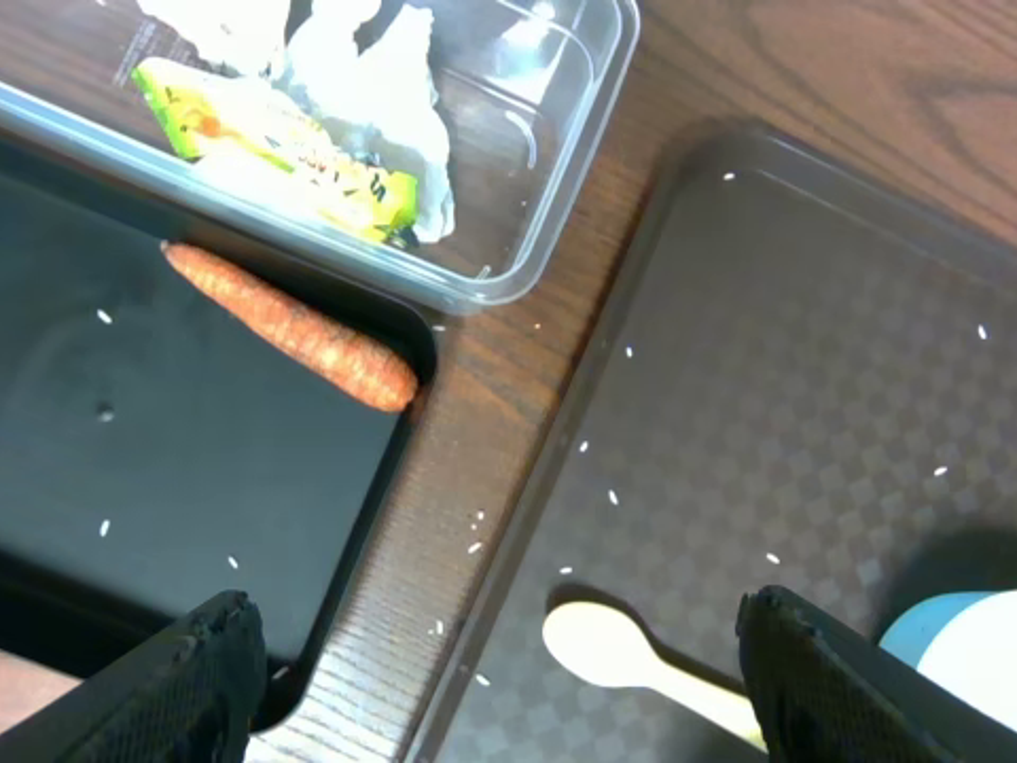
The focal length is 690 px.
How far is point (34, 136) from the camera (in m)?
0.303
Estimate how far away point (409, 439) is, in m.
0.324
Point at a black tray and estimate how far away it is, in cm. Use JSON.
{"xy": [5, 424], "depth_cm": 30.7}
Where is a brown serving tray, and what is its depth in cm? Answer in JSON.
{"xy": [810, 403], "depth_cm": 34.4}
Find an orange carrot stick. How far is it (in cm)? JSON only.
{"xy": [291, 325], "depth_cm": 30.3}
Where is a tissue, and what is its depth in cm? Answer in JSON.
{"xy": [361, 64], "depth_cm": 30.4}
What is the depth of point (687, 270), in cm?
34.5
